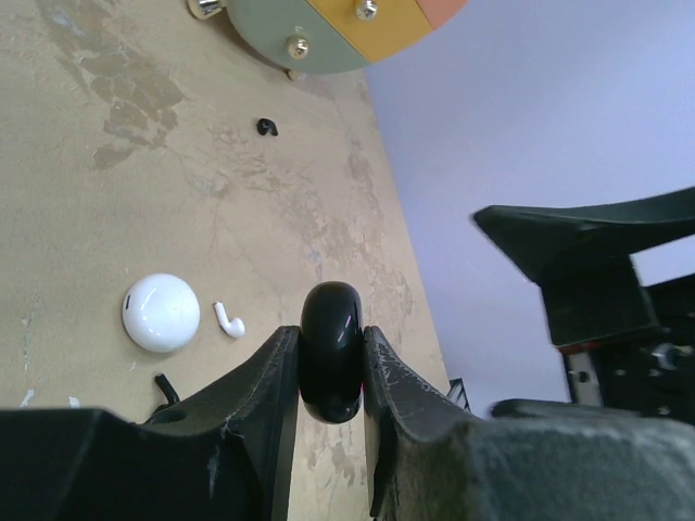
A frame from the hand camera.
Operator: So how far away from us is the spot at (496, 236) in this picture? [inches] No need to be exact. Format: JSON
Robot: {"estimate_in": 8}
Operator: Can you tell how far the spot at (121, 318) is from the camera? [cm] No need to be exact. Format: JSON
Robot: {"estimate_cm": 25}
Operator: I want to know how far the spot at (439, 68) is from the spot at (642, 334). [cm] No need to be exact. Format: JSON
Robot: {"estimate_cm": 67}
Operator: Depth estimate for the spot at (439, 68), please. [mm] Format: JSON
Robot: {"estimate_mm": 751}
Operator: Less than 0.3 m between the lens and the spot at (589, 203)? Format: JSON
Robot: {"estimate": false}
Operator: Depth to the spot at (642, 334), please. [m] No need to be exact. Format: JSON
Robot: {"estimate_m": 0.20}
